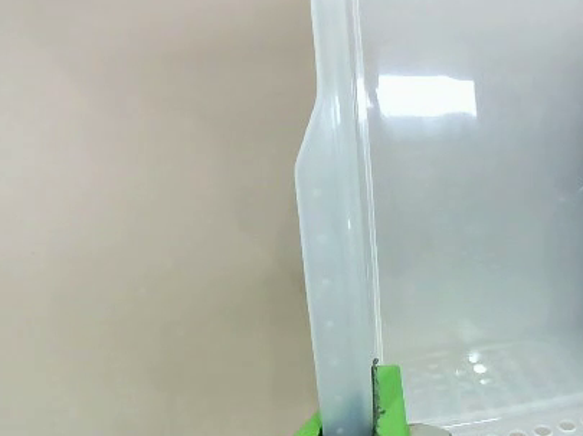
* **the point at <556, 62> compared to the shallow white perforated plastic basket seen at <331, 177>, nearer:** the shallow white perforated plastic basket seen at <331, 177>
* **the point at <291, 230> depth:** 24.0 centimeters
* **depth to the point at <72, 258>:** 27.0 centimeters
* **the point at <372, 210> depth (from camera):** 22.6 centimeters
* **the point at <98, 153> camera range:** 25.0 centimeters
